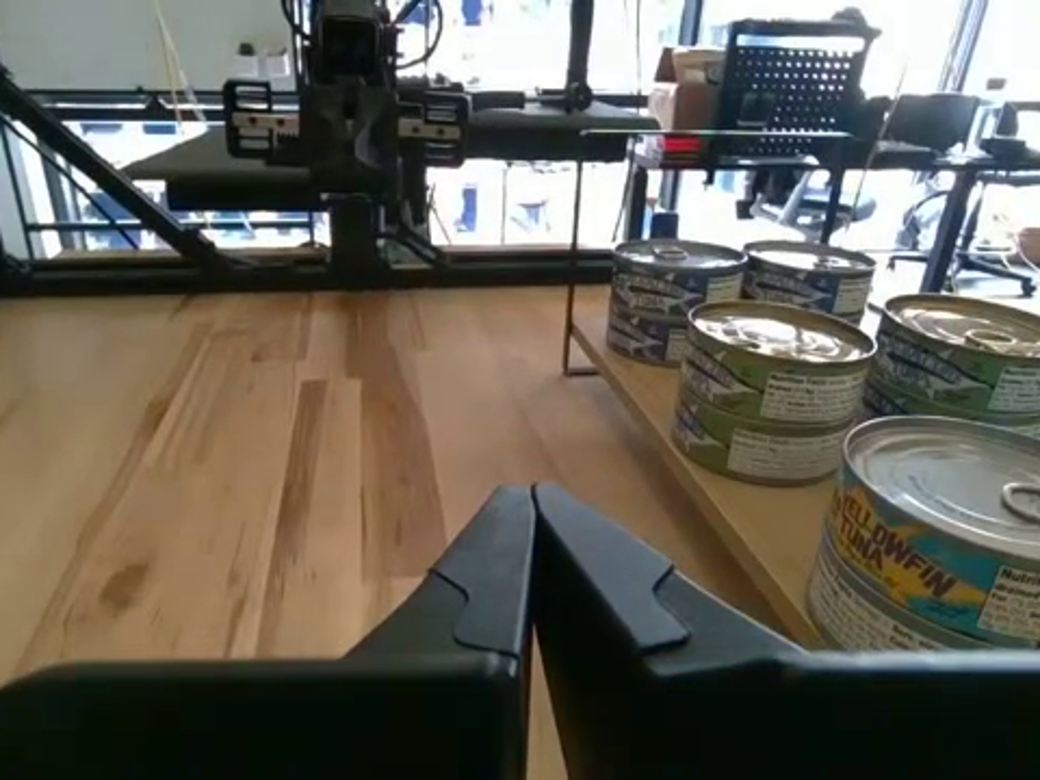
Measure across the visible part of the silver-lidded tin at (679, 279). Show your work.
Actual size ~ 7.9 cm
Edge pixels: (614, 271), (740, 287)
Apparent size = sqrt((740 - 614)**2 + (287 - 271)**2) = 127 px
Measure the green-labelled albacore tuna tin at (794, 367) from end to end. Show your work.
Actual size ~ 7.7 cm
Edge pixels: (688, 346), (862, 381)
Apparent size = sqrt((862 - 688)**2 + (381 - 346)**2) = 177 px
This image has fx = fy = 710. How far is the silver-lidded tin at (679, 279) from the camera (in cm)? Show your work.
Depth = focal length * actual size / apparent size = 710 * 7.9 / 127 = 44.2 cm
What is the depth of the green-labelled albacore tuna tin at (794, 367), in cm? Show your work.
Depth = focal length * actual size / apparent size = 710 * 7.7 / 177 = 30.9 cm
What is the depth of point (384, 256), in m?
0.721
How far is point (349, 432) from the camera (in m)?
0.448
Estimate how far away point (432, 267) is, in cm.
72.8
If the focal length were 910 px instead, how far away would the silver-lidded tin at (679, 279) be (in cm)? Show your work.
Depth = focal length * actual size / apparent size = 910 * 7.9 / 127 = 56.6 cm
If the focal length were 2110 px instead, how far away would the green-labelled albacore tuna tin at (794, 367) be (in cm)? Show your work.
Depth = focal length * actual size / apparent size = 2110 * 7.7 / 177 = 91.8 cm
